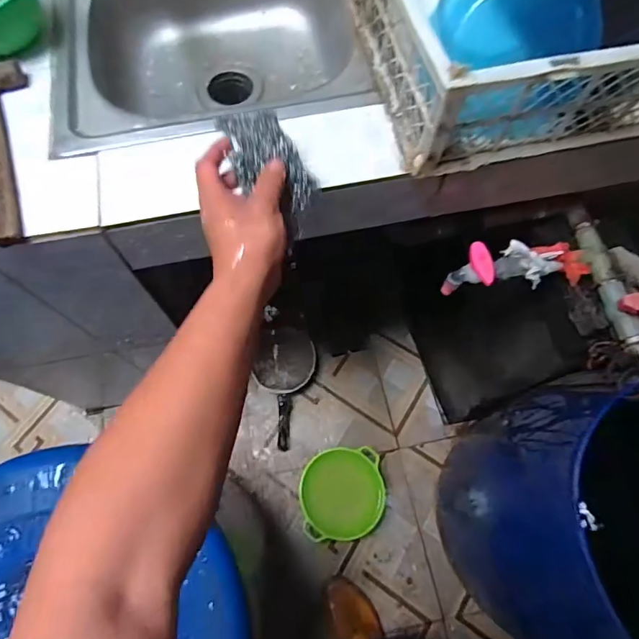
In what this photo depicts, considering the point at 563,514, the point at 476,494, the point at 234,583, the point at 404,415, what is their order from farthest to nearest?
the point at 404,415
the point at 476,494
the point at 234,583
the point at 563,514

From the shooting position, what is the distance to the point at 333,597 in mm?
1166

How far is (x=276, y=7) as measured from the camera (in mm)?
717

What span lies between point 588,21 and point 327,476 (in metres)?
1.050

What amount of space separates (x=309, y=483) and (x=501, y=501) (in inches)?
22.91

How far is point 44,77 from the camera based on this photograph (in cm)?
55.2

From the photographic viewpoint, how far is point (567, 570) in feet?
1.930

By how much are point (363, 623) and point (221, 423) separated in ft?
3.467

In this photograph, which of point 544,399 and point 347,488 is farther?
point 347,488

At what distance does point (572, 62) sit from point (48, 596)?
55.1 centimetres

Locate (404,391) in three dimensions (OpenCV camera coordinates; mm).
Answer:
(244, 209, 1364)

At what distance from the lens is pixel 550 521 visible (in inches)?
23.44

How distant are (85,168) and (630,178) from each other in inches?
28.59

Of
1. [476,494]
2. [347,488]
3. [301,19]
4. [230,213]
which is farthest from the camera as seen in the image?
[347,488]

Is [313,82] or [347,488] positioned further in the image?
[347,488]

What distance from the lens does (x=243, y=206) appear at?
36.7cm

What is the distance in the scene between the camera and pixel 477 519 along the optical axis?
803mm

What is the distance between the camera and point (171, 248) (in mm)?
565

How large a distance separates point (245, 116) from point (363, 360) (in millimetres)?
1041

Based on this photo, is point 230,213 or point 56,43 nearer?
point 230,213

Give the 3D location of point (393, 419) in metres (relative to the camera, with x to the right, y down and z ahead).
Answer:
(0.209, 0.284, 1.343)

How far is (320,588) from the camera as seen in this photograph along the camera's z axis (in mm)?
1181

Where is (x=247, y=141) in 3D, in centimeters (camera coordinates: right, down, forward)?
(-6.8, -16.5, 40.9)
